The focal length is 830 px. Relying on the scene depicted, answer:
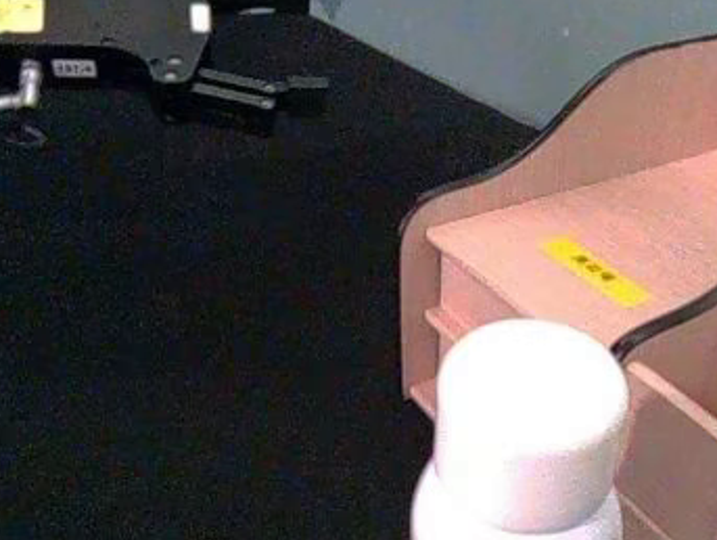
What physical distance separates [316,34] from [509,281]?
600 millimetres

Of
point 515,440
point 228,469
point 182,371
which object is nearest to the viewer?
point 515,440

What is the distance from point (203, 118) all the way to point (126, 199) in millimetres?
176

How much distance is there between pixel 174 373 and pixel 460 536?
0.252 m

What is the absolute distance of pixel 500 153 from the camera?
589mm

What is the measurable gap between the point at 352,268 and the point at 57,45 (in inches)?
7.22

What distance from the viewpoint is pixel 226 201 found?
1.740ft

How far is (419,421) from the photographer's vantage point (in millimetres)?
353

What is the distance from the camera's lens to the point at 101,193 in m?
0.542

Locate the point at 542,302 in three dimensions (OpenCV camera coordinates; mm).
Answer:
(63, 11, 278)

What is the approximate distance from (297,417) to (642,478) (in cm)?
16.1

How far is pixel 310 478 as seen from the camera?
0.326 m

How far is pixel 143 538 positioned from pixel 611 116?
0.819 ft

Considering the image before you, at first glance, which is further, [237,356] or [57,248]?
[57,248]

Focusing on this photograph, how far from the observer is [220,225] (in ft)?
1.660

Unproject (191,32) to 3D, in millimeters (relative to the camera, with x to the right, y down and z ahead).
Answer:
(-75, -107, 385)

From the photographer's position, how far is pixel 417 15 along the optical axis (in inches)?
28.79

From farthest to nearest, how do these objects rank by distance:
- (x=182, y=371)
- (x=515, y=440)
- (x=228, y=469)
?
1. (x=182, y=371)
2. (x=228, y=469)
3. (x=515, y=440)

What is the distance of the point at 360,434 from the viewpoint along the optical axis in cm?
34.6

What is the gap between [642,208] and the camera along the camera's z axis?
0.336 meters

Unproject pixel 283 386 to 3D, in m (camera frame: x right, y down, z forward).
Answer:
(-0.033, 0.053, 0.375)

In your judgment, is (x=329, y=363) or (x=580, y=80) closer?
(x=329, y=363)

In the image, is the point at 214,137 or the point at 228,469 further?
the point at 214,137
